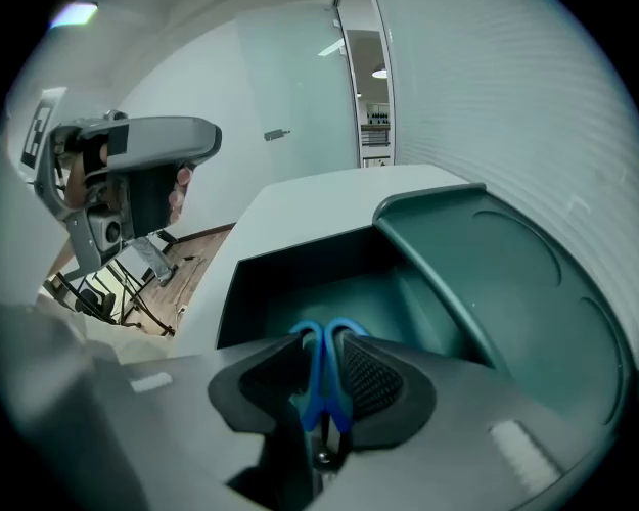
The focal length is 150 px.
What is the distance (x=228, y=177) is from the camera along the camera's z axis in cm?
159.2

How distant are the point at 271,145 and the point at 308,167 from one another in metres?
0.453

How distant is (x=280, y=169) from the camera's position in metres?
1.553

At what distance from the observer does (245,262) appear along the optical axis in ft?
0.478

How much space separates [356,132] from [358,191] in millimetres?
1616

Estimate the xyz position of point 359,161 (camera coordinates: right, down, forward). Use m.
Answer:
(0.469, -1.107, 1.637)

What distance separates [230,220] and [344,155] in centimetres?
174.1

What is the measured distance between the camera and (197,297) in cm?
18.4

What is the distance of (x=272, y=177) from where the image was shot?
1.616 metres

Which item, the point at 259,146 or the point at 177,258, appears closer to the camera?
the point at 259,146

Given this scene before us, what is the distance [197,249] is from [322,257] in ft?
8.628

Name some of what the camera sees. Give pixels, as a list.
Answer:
- box floor (381, 293)

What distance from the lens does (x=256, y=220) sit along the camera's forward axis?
32.7cm

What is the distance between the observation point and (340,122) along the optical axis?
1303mm

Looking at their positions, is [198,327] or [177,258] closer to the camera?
[198,327]

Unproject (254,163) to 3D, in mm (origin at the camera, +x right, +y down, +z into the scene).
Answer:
(-722, -1024, 1490)

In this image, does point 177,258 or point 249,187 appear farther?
point 177,258

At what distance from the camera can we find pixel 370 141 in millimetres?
1769
